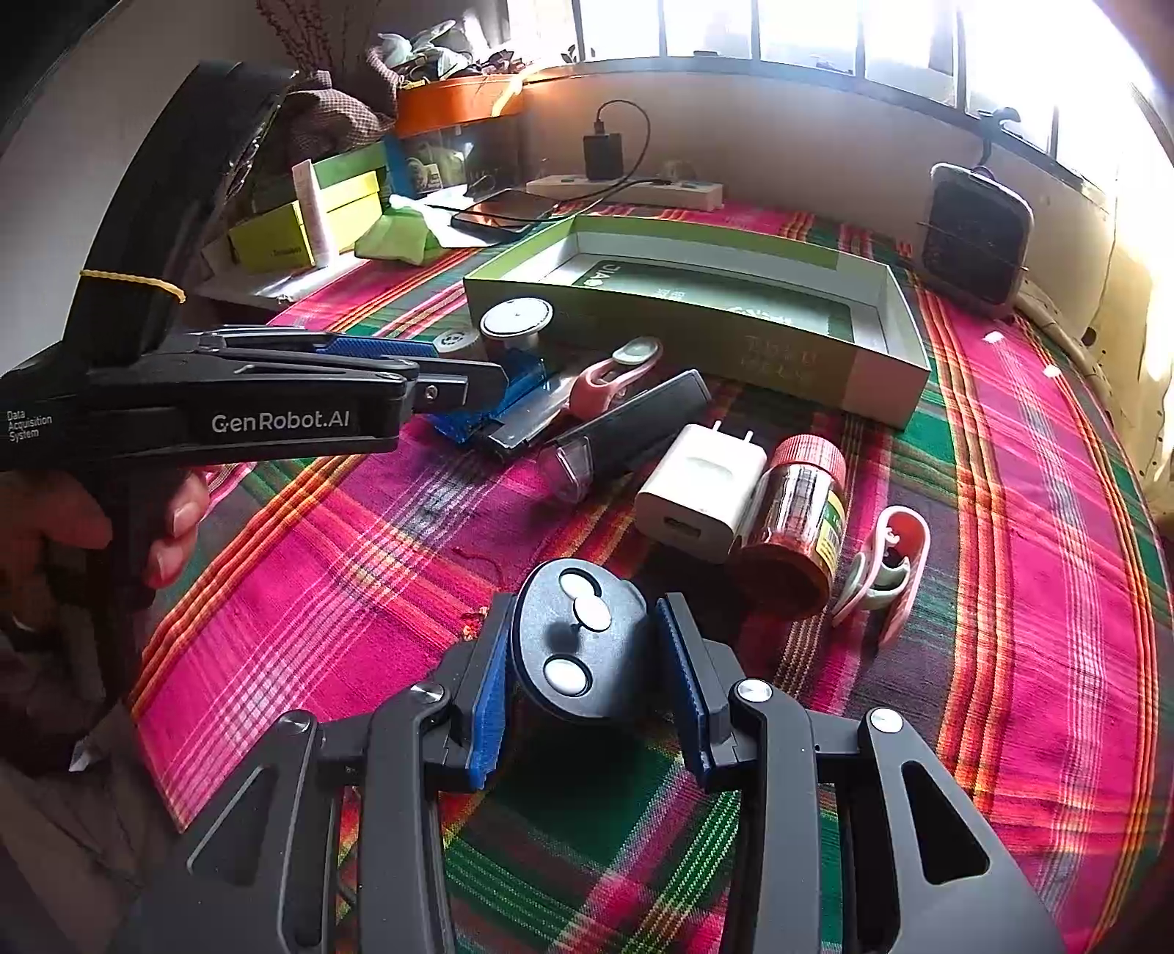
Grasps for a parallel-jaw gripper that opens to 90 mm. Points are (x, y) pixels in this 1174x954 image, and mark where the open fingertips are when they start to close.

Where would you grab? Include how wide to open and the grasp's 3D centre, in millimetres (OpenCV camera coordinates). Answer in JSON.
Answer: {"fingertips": [[865, 689], [894, 503]], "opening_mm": 77, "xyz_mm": [99, 30, 121]}

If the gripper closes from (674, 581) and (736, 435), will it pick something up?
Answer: Yes

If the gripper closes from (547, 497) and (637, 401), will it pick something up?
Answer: No

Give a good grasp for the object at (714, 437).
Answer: [[669, 572], [771, 441]]

